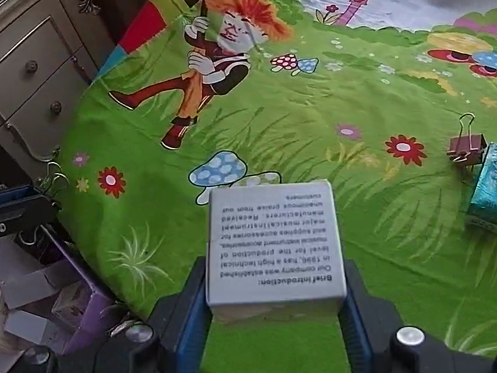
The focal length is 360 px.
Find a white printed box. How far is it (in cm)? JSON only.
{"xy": [274, 245], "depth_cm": 10.3}
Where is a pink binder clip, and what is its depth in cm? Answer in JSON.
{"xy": [466, 147], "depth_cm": 27.1}
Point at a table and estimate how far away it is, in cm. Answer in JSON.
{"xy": [349, 151], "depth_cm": 32.1}
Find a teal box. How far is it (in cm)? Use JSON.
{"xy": [494, 184], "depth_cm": 23.5}
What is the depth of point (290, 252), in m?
0.102
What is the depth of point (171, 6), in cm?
42.1
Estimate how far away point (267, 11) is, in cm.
48.0
